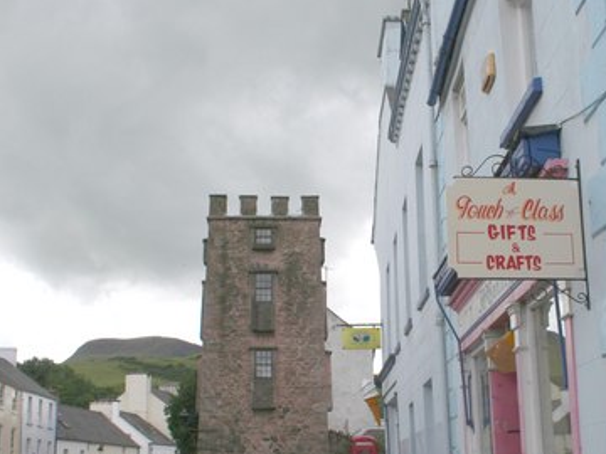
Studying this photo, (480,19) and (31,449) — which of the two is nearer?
(480,19)

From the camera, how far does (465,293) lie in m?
9.03

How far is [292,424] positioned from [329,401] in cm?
206

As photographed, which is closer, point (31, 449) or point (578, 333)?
point (578, 333)

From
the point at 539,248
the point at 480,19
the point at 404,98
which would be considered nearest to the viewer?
the point at 539,248

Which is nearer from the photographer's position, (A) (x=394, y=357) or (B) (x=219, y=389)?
(A) (x=394, y=357)

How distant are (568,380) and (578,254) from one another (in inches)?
36.5

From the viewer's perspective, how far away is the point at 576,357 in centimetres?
552

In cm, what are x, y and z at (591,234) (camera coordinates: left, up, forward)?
(-180, -5, 535)

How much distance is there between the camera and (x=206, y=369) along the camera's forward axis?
41158mm

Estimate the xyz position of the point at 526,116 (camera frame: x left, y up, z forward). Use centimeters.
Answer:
(-171, 85, 666)

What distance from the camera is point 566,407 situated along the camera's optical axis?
611 centimetres

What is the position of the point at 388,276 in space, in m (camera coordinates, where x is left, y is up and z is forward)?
(-1.87, -1.09, 19.22)

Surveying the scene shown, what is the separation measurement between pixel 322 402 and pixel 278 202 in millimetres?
10114

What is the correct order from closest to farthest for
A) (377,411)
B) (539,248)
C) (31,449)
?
(539,248) < (377,411) < (31,449)

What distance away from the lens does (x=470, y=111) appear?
29.6 feet

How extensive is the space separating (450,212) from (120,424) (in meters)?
71.8

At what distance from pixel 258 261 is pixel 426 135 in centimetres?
3147

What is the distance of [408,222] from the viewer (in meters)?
14.6

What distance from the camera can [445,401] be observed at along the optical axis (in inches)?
423

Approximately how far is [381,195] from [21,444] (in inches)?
1334

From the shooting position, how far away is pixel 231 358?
41.6 m

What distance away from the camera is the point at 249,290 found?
140ft
